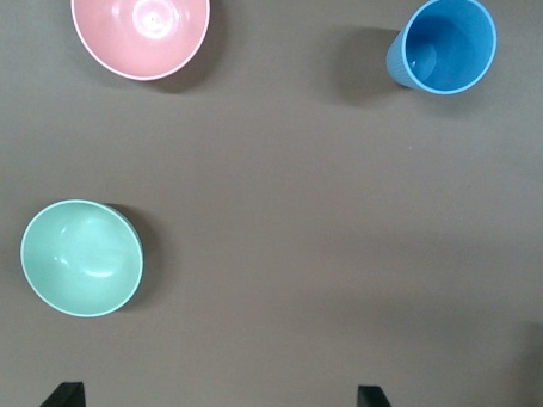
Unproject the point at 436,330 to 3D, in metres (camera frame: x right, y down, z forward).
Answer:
(0.205, 0.158, 0.574)

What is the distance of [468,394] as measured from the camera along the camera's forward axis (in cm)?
58.9

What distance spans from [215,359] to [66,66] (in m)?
0.392

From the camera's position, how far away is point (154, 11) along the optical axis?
50.1 cm

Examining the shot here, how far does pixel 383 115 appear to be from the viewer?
1.736 feet

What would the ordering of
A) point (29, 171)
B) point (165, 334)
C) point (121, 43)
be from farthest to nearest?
1. point (165, 334)
2. point (29, 171)
3. point (121, 43)

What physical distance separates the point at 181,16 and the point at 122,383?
45.4 centimetres

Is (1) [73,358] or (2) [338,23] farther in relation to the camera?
(1) [73,358]

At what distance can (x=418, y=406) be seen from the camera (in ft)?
1.940

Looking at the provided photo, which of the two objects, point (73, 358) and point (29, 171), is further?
point (73, 358)

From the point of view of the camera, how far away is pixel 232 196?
54.3 centimetres

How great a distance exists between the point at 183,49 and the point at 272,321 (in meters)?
0.332

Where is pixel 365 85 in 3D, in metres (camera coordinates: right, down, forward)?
(0.104, -0.131, 0.524)

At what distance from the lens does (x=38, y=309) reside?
565 mm

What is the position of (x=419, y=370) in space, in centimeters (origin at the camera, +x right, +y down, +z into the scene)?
(18.8, 21.3, 58.3)

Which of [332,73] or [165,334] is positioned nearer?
[332,73]

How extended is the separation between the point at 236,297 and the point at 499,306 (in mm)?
324

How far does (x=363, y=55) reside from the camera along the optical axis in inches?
20.40

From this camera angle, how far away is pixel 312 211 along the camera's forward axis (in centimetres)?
54.7

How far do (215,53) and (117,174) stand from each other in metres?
0.179

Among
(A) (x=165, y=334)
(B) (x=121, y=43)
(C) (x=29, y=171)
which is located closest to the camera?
(B) (x=121, y=43)

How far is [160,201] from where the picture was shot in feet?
1.783

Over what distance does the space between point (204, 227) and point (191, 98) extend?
14.9cm
